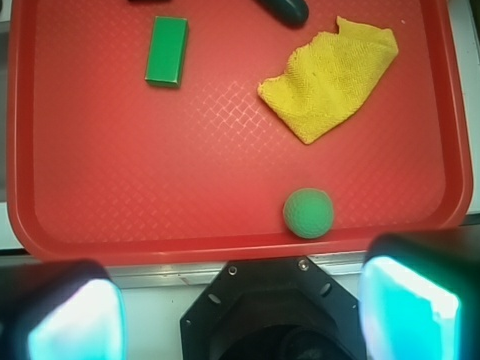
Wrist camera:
Width of the green block please. A rough figure will do. Say it as you would aloud.
=> Three centimetres.
What would a ruler say the green block is, lengthwise? A rough figure will do. Say it as you would aloud.
=> Six centimetres.
